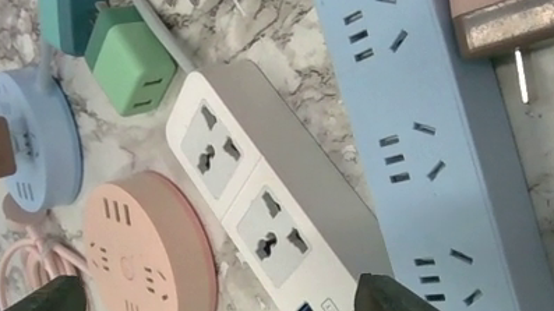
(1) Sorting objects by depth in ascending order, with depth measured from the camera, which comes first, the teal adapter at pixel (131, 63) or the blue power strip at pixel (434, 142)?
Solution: the blue power strip
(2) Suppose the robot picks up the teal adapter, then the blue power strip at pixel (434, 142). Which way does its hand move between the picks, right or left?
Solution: right
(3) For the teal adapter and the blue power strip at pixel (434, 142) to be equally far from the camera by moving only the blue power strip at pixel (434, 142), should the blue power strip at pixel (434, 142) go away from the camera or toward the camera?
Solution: away from the camera
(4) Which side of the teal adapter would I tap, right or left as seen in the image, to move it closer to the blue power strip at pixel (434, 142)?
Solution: left
